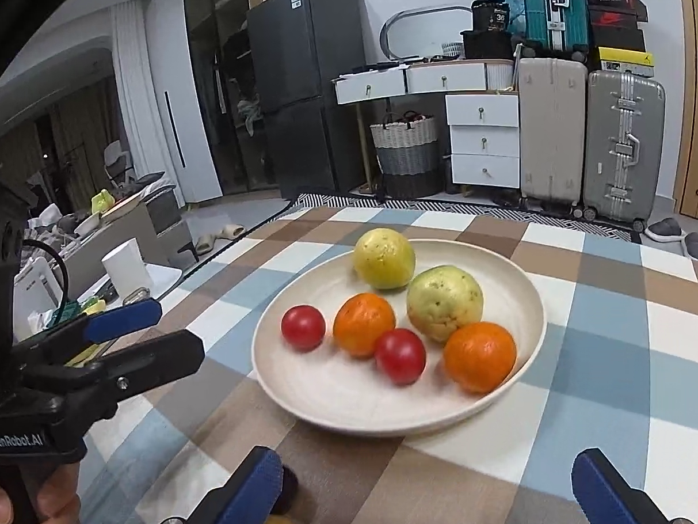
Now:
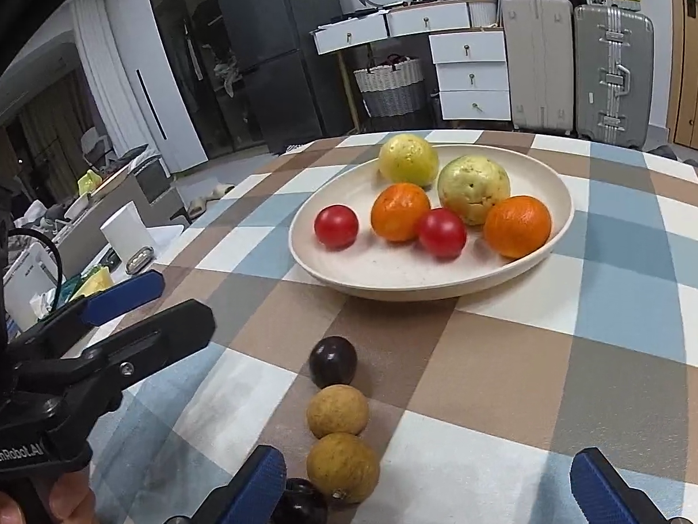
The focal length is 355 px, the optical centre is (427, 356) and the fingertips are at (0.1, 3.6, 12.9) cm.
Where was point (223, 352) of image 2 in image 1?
[188, 442]
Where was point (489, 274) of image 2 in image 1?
[437, 418]
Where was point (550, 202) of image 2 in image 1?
[524, 322]
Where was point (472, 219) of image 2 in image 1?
[435, 338]
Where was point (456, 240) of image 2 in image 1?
[413, 366]
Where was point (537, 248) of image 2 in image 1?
[495, 386]
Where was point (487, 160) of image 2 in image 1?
[461, 275]
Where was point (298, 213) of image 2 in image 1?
[274, 301]
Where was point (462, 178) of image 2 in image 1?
[429, 295]
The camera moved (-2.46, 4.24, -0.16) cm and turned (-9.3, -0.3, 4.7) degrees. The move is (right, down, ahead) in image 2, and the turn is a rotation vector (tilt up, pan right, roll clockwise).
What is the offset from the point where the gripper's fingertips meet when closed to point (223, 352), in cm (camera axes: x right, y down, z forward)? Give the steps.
Match in image 1: (188, 442)
Lens distortion: too large to triangulate
Depth ≈ 20.2 cm
Right of the camera ≈ -13.2 cm
Down from the camera ≈ -0.2 cm
From the fingertips = (right, down, depth) - fingertips = (-13.2, -0.2, 20.2) - (0.1, 3.6, 12.9) = (-13.3, -3.8, 7.3) cm
Between the fingers? no
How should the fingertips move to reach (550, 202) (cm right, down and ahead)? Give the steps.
Match in image 1: (524, 322)
Lens distortion: too large to triangulate
Depth ≈ 22.3 cm
Right of the camera ≈ 8.7 cm
Down from the camera ≈ -10.8 cm
From the fingertips = (right, down, depth) - fingertips = (8.7, -10.8, 22.3) - (0.1, 3.6, 12.9) = (8.6, -14.4, 9.4) cm
Between the fingers? no
